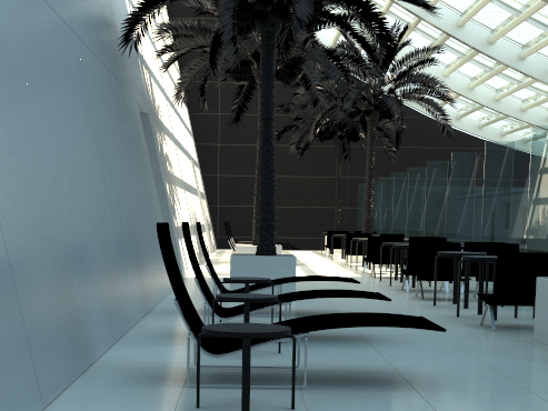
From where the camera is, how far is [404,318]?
7376 mm

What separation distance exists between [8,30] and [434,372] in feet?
13.7

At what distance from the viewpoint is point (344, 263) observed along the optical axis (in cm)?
2758

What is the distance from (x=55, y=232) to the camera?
7.39m

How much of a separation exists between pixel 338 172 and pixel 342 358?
2863 centimetres

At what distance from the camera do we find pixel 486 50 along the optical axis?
2745cm

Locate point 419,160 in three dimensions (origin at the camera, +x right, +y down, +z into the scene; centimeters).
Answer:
(589, -176, 4009)

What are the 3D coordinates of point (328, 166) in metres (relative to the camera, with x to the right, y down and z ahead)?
(2.20, -1.54, 40.00)

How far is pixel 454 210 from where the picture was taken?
2044 centimetres

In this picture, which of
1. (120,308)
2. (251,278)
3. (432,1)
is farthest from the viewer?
(432,1)

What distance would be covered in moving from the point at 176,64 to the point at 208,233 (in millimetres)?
6896

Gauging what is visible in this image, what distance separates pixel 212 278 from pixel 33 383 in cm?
623

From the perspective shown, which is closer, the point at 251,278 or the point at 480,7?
the point at 251,278

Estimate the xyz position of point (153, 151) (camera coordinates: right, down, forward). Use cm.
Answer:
(-234, -102, 1905)

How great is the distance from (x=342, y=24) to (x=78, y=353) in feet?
33.2

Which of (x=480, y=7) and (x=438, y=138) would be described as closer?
(x=480, y=7)

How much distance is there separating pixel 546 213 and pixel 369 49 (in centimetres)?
405

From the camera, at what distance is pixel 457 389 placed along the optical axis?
22.5ft

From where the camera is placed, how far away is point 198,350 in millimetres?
5965

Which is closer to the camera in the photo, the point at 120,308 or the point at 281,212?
the point at 120,308

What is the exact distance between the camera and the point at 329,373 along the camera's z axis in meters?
7.46

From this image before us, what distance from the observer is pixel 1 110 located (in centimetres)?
655

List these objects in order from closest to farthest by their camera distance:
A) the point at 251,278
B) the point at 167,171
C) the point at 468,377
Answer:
the point at 468,377, the point at 251,278, the point at 167,171
